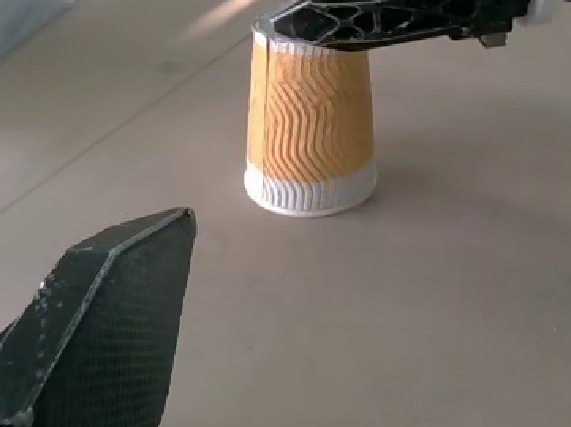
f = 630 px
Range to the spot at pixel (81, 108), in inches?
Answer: 16.3 inches
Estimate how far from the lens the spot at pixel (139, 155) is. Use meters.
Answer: 0.366 meters
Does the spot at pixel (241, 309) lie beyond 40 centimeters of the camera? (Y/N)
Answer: N
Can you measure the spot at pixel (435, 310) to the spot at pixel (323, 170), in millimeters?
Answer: 88 millimeters
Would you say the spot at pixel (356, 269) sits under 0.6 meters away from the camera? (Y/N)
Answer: Y
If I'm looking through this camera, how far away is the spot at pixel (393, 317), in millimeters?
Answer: 255 millimeters
